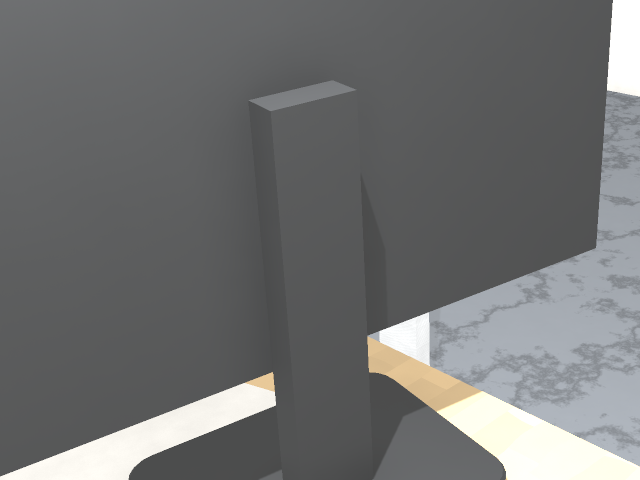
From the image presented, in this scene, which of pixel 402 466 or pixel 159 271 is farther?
pixel 402 466

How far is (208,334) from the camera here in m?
0.595

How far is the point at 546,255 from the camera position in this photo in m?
0.732

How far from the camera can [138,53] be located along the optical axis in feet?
1.678

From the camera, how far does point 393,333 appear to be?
6.783ft

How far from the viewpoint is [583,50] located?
2.234 feet

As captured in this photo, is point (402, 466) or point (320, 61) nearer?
point (320, 61)

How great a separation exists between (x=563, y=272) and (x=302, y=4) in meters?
2.313

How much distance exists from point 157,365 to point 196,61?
177 millimetres

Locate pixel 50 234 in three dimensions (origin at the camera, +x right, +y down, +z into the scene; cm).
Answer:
(-13.9, -0.3, 52.0)

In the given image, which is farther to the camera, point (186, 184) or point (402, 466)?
point (402, 466)

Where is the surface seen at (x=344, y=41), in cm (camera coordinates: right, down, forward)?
(1.4, -11.3, 57.6)

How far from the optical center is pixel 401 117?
0.617 meters

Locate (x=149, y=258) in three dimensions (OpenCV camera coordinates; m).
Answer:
(-0.094, 0.010, 0.556)

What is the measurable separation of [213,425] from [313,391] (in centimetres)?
16.4

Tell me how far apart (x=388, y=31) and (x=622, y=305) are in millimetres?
2137

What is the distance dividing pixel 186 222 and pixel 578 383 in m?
1.866

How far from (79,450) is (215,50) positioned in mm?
348

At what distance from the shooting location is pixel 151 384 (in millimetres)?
585

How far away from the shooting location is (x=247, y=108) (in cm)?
55.7

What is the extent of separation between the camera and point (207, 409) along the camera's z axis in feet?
2.548
